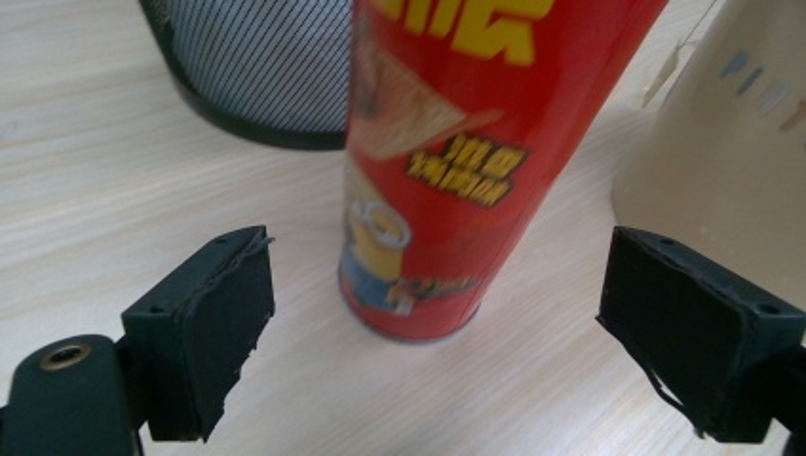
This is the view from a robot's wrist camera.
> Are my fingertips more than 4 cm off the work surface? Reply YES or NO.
YES
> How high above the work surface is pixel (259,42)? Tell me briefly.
It's 6.7 cm up.
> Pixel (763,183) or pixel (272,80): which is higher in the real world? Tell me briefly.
It's pixel (763,183).
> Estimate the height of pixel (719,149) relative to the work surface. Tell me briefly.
Its height is 7.3 cm.
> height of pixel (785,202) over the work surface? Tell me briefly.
It's 7.2 cm up.
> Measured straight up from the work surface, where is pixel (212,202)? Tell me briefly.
Its height is 0.0 cm.
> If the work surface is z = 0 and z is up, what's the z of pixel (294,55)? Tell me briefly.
Its height is 6.3 cm.
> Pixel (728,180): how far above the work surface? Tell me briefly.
Its height is 6.5 cm.
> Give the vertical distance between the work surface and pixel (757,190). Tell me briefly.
It's 6.9 cm up.
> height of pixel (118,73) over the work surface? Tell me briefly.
Its height is 0.0 cm.
